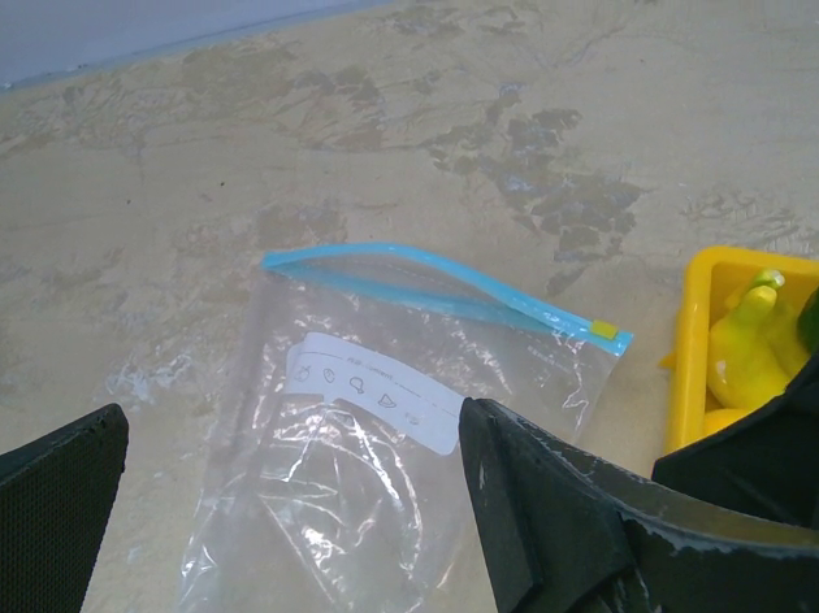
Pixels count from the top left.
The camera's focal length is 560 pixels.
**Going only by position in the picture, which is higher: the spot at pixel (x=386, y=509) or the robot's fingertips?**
The robot's fingertips.

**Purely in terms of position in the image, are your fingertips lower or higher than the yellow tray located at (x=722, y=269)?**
Lower.

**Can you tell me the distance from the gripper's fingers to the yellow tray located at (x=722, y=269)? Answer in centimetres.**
~30.0 centimetres.

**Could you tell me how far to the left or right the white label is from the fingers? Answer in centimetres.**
Right 1.2 centimetres.

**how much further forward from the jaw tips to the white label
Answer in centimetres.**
~15.4 centimetres.

